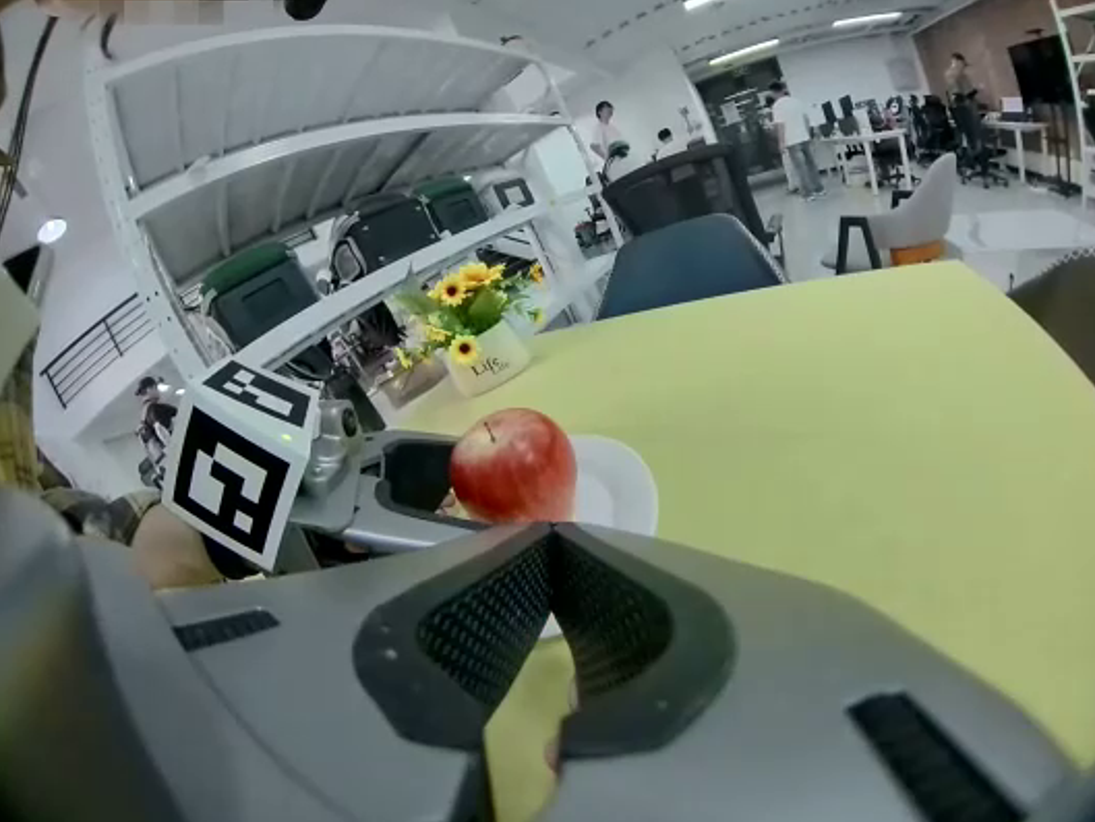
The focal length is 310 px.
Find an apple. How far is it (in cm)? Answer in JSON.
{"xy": [510, 468], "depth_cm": 16.6}
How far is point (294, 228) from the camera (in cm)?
101.6
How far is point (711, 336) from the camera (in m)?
0.315
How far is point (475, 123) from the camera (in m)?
1.002
